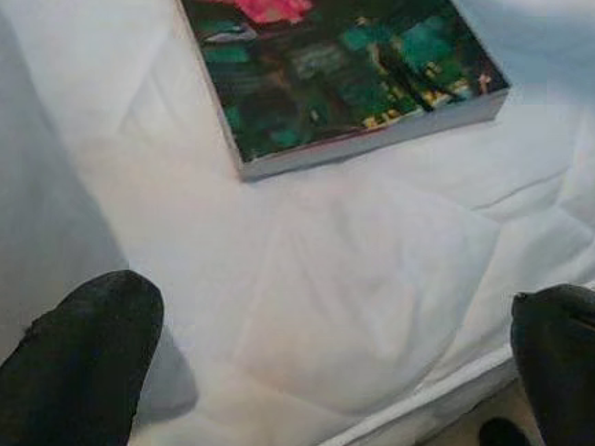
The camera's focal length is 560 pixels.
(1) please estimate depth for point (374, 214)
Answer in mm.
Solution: 300 mm
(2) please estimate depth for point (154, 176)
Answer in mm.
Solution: 295 mm
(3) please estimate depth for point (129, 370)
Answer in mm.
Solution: 87 mm
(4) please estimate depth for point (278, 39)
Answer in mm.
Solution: 330 mm
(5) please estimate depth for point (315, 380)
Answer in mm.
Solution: 278 mm
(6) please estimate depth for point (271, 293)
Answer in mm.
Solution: 278 mm
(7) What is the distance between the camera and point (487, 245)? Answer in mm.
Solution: 309 mm
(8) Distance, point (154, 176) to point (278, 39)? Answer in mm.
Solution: 109 mm
